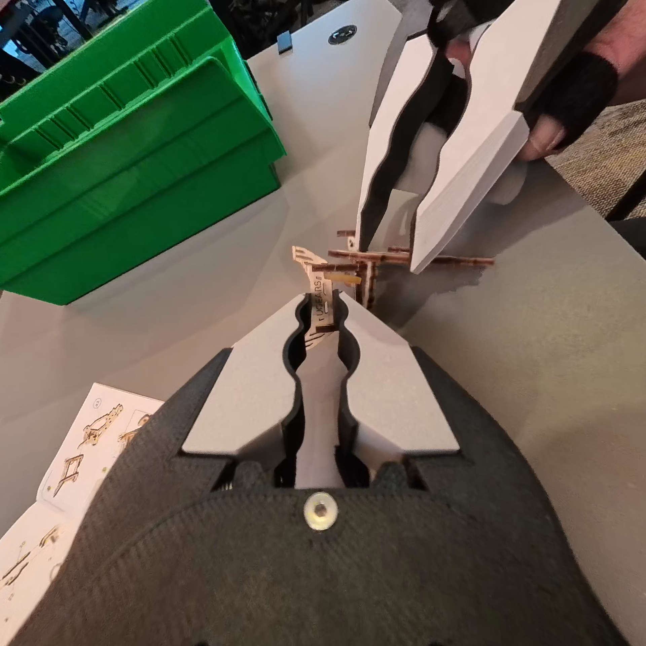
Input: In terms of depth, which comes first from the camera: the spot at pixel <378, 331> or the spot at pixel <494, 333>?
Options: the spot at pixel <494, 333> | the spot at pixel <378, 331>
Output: the spot at pixel <378, 331>
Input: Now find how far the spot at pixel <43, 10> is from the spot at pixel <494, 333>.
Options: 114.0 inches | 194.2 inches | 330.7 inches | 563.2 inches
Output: 194.2 inches
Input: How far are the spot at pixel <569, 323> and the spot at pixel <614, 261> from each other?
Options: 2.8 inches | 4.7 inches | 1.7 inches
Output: 1.7 inches
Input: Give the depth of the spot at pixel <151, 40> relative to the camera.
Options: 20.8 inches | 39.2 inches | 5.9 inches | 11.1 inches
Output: 11.1 inches
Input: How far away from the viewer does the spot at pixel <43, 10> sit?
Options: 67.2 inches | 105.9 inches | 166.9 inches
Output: 105.9 inches
